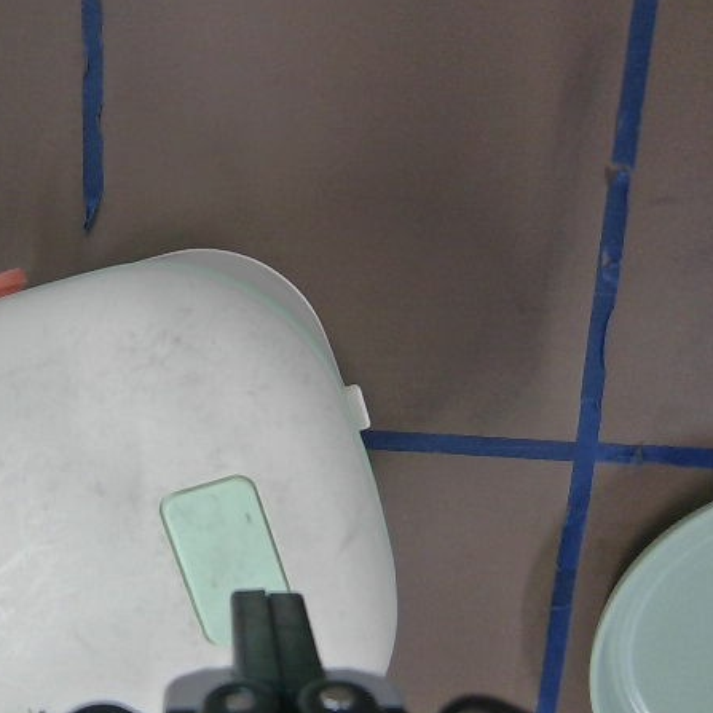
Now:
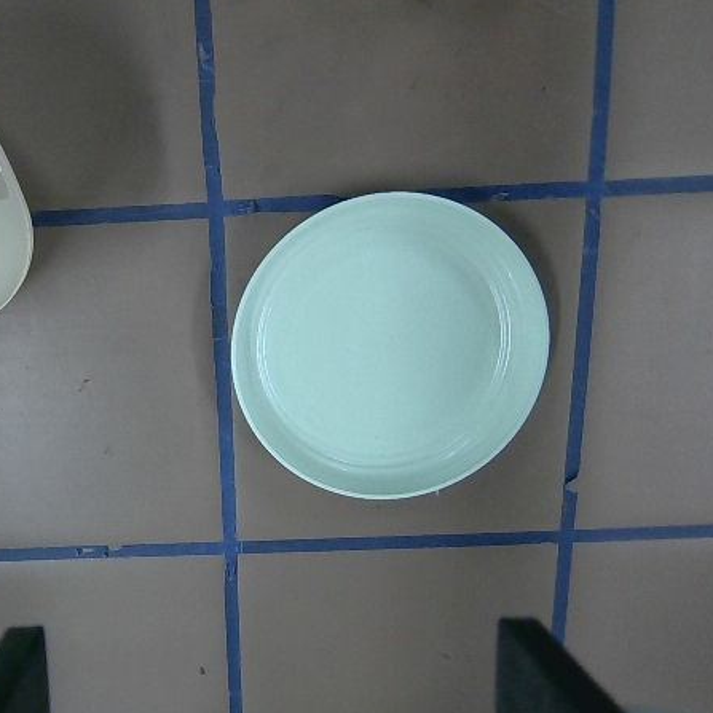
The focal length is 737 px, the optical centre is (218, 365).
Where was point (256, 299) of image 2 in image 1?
[635, 579]
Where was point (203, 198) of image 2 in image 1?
[571, 437]
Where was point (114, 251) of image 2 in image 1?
[439, 487]
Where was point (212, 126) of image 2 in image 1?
[602, 351]
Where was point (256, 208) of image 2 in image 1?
[641, 456]
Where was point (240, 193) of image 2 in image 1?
[622, 436]
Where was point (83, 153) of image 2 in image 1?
[422, 366]
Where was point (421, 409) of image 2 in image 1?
out of view
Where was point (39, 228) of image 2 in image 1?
hidden
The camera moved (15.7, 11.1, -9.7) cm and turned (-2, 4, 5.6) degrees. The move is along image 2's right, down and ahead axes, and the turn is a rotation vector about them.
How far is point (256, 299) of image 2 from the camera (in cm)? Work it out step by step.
In image 1: (635, 579)
Lens distortion: small
With the camera's turn undone = (635, 579) rotated by (2, -4, -5.6) degrees = (583, 507)
Shift in x = 583 − 256 = 327 px
Pixels from centre = 583 − 218 = 365 px
Depth = (focal length × move right − pixels from centre × move ahead) / shift = (737 × 15.7 − 365 × (-9.7)) / 327 = (11570.9 − (-3540.5)) / 327 = 15111.4 / 327 = 46.2 cm
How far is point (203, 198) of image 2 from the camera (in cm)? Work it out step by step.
In image 1: (571, 437)
Lens distortion: small
With the camera's turn undone = (571, 437) rotated by (2, -4, -5.6) degrees = (513, 378)
Shift in x = 513 − 203 = 310 px
Pixels from centre = 513 − 218 = 295 px
Depth = (focal length × move right − pixels from centre × move ahead) / shift = (737 × 15.7 − 295 × (-9.7)) / 310 = (11570.9 − (-2861.5)) / 310 = 14432.4 / 310 = 46.6 cm
